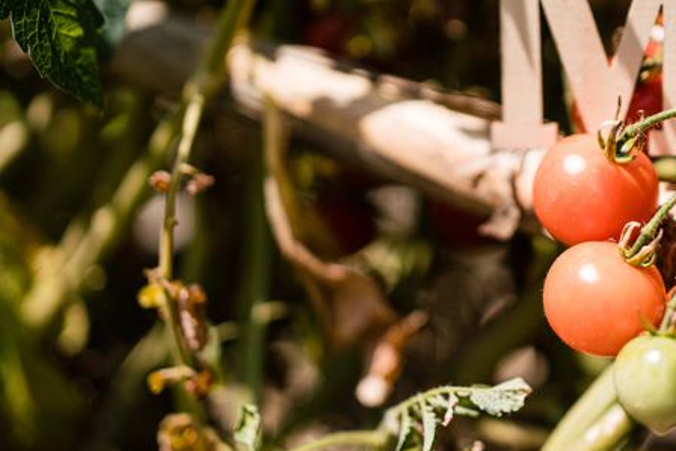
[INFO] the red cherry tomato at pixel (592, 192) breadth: 0.028 m
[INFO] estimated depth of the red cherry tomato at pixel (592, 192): 0.334 m
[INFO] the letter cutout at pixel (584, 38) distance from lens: 0.371 m
